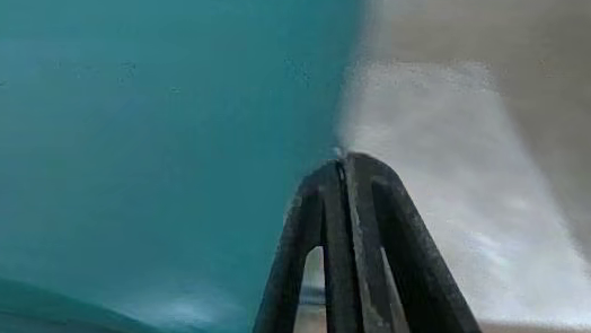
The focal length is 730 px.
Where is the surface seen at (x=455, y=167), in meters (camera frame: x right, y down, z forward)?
(0.215, 0.002, 0.985)

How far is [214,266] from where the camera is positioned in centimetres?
20.8

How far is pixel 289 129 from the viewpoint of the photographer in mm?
244

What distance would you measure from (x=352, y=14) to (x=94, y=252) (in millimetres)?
159

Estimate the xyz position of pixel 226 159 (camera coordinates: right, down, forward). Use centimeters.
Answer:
(-2.3, -0.2, 23.5)

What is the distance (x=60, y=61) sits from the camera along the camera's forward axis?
284 mm

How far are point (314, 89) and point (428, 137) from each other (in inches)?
31.11

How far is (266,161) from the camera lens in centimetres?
23.3

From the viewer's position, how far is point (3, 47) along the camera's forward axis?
11.73 inches

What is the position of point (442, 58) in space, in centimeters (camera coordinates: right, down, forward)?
(22.4, -16.5, 112.0)

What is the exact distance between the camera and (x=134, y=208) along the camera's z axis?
0.735 feet

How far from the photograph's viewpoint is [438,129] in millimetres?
1033

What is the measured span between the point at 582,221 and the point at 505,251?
10.3 centimetres

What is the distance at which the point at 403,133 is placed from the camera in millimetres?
1038

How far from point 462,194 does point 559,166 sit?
0.13 meters

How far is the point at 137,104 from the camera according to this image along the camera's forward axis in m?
0.26
